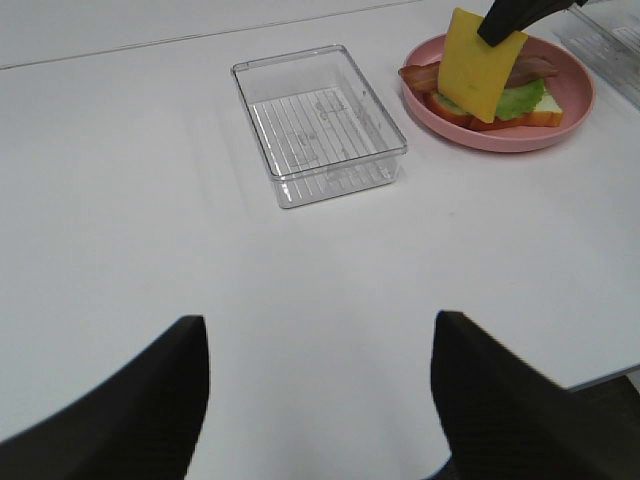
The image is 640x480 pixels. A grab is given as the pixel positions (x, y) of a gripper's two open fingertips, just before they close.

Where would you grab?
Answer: [[340, 106], [381, 96]]

